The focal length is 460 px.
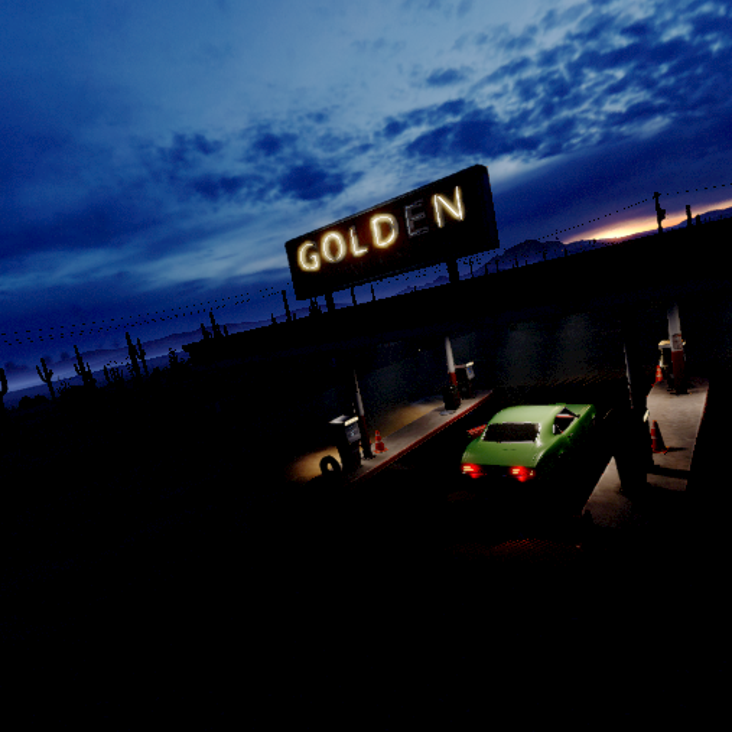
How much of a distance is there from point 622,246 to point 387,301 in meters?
3.57

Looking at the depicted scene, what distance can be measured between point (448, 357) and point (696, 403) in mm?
8129

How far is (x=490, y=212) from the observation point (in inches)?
365

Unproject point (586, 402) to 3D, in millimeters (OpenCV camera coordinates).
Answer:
(7721, 1289, 16880)

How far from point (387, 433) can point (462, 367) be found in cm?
453

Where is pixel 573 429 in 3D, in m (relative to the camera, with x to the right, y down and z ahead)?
(4.94, 1.53, 11.41)

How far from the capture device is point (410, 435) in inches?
635

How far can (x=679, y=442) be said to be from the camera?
11.3 metres

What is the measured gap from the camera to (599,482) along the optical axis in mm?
9904

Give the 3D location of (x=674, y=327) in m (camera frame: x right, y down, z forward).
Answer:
(9.19, -1.14, 14.67)

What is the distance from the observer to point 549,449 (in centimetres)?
1005

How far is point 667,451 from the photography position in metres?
10.8

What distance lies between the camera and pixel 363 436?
46.9 feet

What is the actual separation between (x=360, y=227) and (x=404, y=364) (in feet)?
75.1

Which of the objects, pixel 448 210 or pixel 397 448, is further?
pixel 397 448

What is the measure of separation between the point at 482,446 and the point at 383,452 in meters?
4.50

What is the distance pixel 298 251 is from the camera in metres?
12.1

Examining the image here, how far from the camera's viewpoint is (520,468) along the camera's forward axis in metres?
9.79

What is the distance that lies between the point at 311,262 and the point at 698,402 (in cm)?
1168
